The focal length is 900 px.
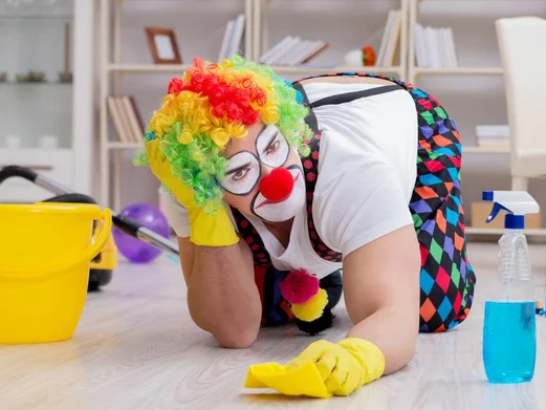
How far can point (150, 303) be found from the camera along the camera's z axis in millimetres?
2265

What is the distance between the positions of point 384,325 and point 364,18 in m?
3.81

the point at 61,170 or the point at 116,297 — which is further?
the point at 61,170

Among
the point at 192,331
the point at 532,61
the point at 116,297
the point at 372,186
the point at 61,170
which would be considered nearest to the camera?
the point at 372,186

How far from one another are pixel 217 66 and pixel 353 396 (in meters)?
0.54

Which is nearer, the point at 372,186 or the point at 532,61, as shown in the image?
the point at 372,186

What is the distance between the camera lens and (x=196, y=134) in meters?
1.33

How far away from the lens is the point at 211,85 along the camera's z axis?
1.33 m

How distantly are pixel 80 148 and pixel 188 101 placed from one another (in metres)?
3.43

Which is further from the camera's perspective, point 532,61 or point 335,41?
point 335,41

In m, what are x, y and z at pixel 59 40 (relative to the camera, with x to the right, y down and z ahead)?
(-1.11, -0.86, 4.71)

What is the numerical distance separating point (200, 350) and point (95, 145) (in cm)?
353

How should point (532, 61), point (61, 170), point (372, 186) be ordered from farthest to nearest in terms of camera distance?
point (61, 170) → point (532, 61) → point (372, 186)

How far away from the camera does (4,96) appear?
186 inches

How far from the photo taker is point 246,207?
54.6 inches

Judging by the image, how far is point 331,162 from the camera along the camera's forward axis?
1.43m

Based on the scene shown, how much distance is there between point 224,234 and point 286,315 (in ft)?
1.44

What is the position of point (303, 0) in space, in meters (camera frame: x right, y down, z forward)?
(0.17, -1.12, 4.96)

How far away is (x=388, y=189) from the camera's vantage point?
138cm

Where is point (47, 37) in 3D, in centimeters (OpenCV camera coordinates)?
(-117, -87, 471)

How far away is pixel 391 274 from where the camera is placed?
1.34 meters

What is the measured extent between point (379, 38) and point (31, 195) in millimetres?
2004

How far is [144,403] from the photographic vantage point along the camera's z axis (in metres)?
1.17
